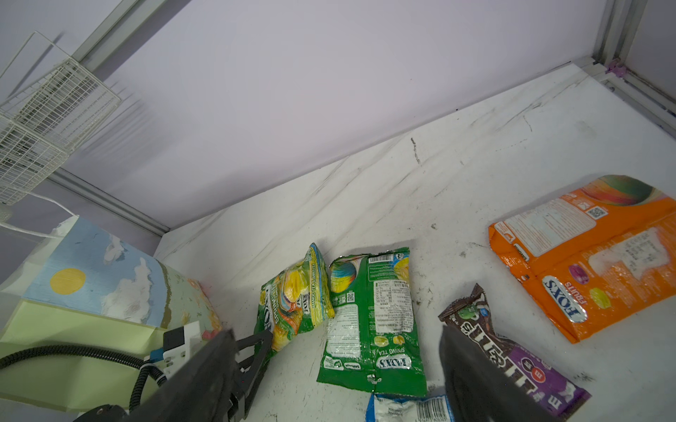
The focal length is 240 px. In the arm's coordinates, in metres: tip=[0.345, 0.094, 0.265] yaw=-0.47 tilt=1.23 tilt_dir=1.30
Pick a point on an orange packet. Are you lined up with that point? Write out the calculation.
Orange packet: pixel (585, 256)
Where the gripper would land if lowered straight down: (444, 389)
Gap right in the image: about 0.168 m
Gap up in the image: about 0.091 m
Image right, in the arm's axes = (cos(yaw), sin(yaw)) = (cos(-0.47), sin(-0.47)) = (0.892, -0.453)
Image up, in the arm's axes = (-sin(yaw), cos(yaw)) = (0.453, 0.892)
Move = gap right * image right + gap up * image up = 0.168 * (0.892, -0.453) + 0.091 * (0.453, 0.892) = (0.191, 0.005) m
Goal = tip + move = (0.345, 0.094) + (0.191, 0.005) = (0.536, 0.099) m
Length of the move = sqrt(0.191^2 + 0.005^2) = 0.191 m
Lined up (within 0.02 m)? 0.191 >= 0.02, so no
